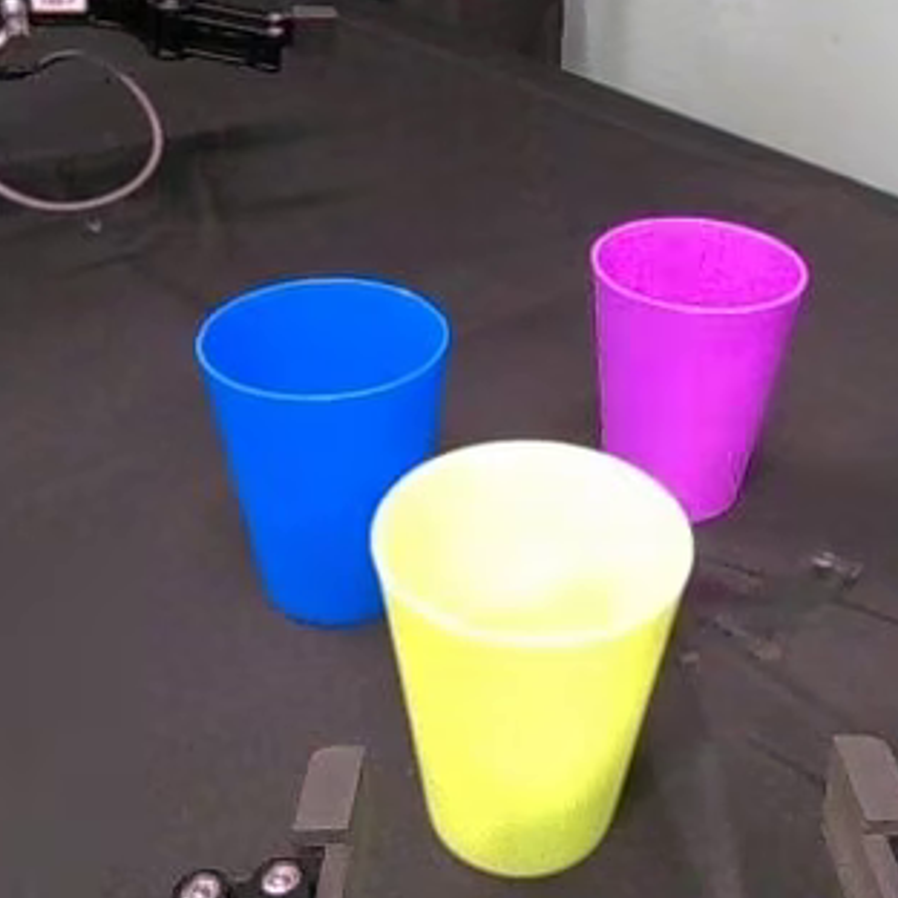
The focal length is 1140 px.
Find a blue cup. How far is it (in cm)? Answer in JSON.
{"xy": [320, 369], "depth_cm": 32.7}
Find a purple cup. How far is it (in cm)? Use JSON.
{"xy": [683, 413], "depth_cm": 33.2}
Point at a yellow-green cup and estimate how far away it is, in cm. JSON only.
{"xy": [531, 556], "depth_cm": 25.4}
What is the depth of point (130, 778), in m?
0.271
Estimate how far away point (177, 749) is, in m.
0.279
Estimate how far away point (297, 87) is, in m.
0.717
